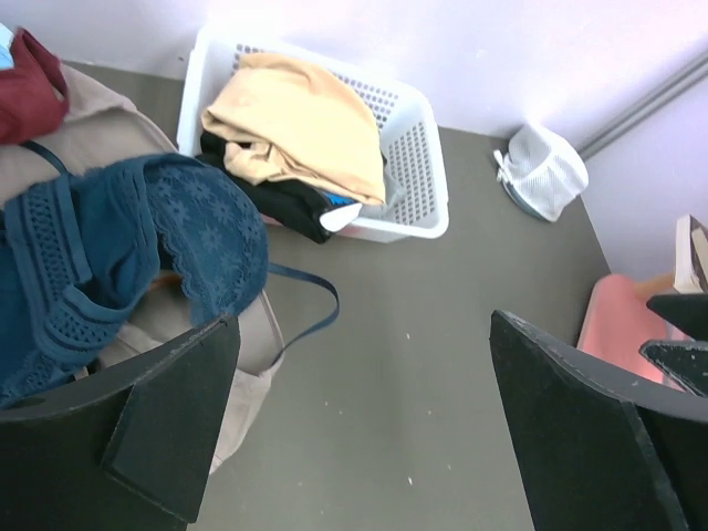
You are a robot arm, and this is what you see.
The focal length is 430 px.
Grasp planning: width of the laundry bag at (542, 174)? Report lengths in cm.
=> 16.1cm or so.
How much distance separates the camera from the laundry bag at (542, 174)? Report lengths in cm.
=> I'd say 79.0cm.
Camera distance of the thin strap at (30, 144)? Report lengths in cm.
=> It's about 27.5cm away.
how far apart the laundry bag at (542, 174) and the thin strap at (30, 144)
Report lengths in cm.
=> I'd say 75.8cm.
